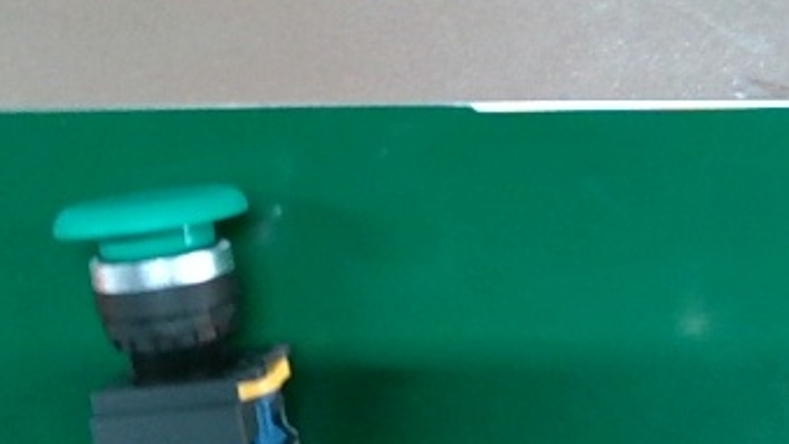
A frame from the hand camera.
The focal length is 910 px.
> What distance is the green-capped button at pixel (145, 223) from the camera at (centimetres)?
18.6 centimetres
